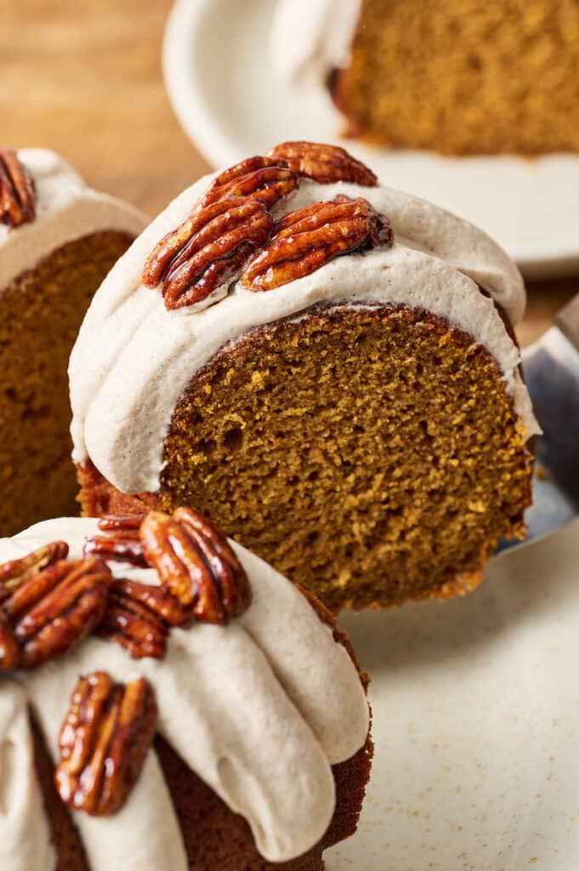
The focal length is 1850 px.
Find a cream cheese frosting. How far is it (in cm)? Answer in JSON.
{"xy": [184, 339], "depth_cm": 35.1}
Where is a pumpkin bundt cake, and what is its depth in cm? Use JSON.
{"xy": [314, 378], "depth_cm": 36.9}
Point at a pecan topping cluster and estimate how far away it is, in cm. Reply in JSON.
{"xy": [252, 224], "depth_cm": 35.0}
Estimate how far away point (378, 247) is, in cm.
35.8
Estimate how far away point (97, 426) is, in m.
0.361
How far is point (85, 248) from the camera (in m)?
0.405
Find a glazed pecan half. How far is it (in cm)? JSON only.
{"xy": [315, 241], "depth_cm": 35.0}
